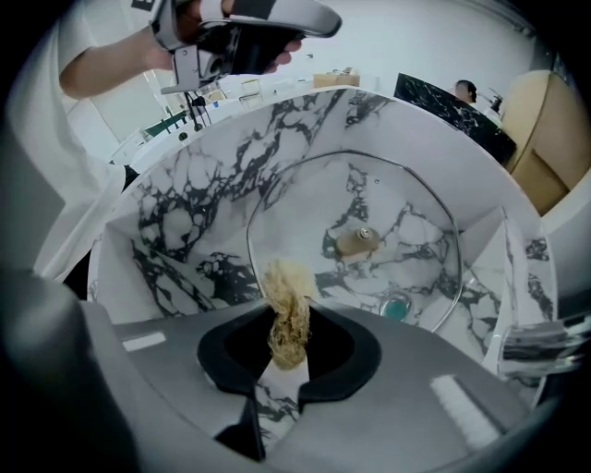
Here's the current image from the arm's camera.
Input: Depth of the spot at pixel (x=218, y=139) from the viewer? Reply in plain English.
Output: Estimated at 119 millimetres.
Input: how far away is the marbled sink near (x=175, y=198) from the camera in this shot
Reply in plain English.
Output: Roughly 125 millimetres.
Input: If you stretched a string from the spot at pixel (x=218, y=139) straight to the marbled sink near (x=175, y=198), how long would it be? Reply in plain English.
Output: Looks like 80 millimetres.
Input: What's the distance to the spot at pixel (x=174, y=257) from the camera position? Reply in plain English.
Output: Roughly 167 millimetres.
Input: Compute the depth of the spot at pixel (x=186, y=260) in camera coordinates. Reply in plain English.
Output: Close to 187 millimetres.
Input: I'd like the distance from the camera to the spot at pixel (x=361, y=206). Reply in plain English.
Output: The spot at pixel (x=361, y=206) sits about 248 millimetres away.
